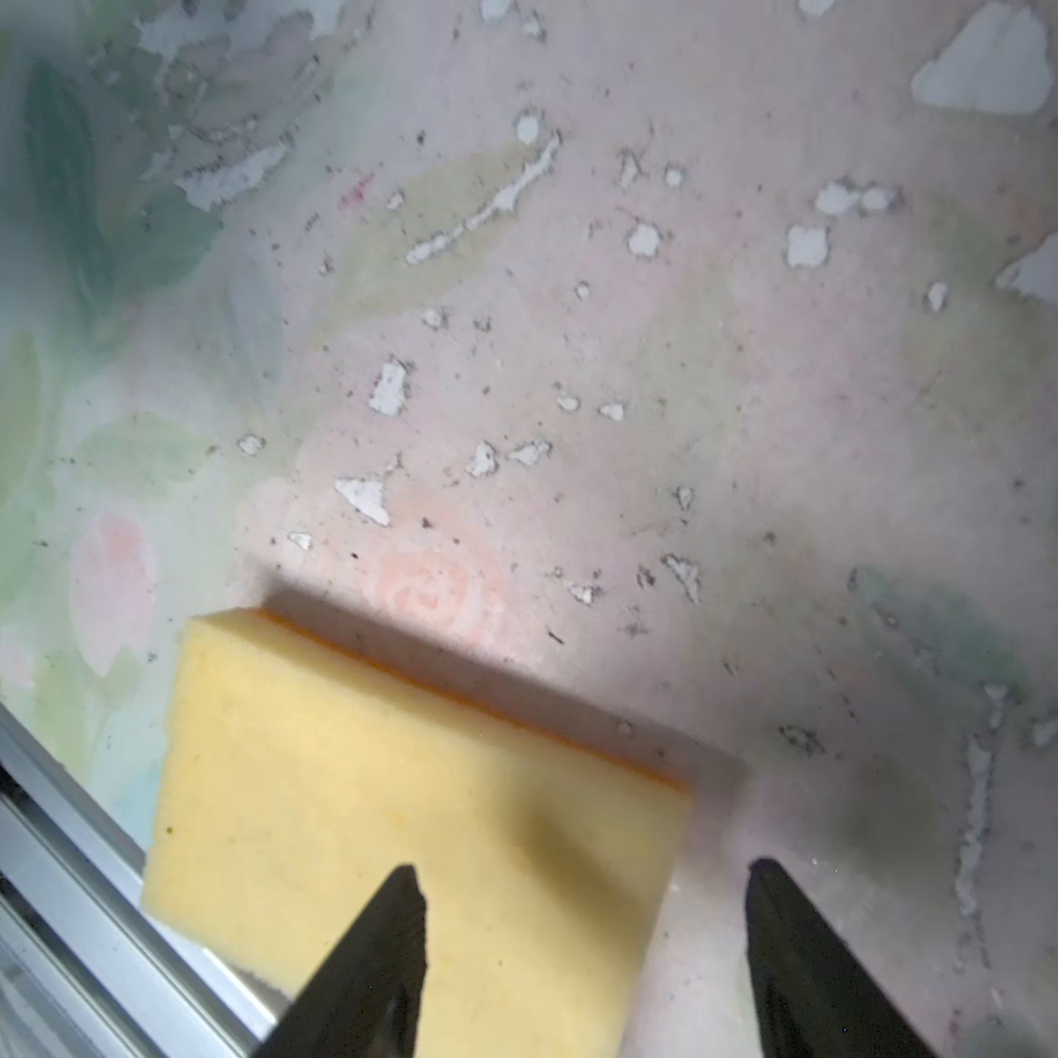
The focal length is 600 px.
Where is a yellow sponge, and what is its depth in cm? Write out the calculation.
Location: (358, 807)
Edges: (165, 761), (640, 958)
Apparent span = √((640 - 165)² + (958 - 761)²) = 514 px
Physical span ≈ 11.4 cm
Distance from the camera = focal length · physical span / apparent span = 600 · 11.4 / 514 = 13.3 cm
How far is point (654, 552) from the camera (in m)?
0.125
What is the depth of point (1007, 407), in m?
0.106
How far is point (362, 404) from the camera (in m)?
0.141
